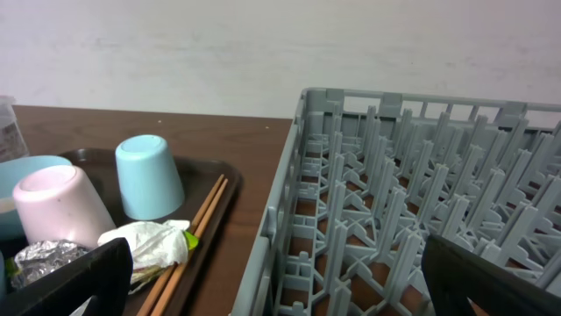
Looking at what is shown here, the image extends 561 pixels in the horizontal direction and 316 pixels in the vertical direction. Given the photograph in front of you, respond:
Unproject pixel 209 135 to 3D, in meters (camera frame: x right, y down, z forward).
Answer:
(-0.130, -0.040, 0.539)

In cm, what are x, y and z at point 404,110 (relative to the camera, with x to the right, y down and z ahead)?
(20.3, -7.5, 45.4)

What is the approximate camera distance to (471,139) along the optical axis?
1.345 feet

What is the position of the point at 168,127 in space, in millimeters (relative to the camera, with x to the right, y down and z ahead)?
(-217, -58, 565)

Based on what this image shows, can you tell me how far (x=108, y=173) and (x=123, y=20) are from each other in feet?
1.024

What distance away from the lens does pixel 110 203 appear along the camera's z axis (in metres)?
0.369

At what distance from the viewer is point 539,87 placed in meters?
0.534

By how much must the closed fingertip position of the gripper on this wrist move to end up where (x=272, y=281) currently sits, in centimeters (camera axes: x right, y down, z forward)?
(-0.4, 6.3, 12.8)

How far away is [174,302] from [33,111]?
0.633 meters

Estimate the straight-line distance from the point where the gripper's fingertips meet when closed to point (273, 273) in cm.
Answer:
14.0

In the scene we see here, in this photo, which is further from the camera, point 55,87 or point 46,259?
point 55,87

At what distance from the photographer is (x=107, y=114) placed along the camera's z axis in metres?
0.612

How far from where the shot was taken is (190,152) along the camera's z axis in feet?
1.596

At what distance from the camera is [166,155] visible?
0.331 m

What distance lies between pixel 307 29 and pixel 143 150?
368 mm

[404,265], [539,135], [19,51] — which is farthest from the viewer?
[19,51]

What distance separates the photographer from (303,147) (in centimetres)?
44.7

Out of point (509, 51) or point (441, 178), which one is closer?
point (441, 178)

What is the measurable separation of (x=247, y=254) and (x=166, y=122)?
15.13 inches

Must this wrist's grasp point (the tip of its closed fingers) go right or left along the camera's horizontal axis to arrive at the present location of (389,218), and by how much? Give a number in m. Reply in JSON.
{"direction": "right", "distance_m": 0.107}

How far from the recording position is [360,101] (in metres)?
0.498

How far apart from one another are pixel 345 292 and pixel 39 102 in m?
0.779

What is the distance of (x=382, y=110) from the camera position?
0.466 metres

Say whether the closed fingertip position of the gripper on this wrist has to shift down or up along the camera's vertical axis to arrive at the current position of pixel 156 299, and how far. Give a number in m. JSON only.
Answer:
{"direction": "down", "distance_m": 0.090}

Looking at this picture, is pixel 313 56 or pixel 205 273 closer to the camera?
pixel 205 273

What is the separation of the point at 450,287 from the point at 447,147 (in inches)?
15.45

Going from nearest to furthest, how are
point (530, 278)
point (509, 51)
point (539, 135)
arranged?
point (530, 278) < point (539, 135) < point (509, 51)
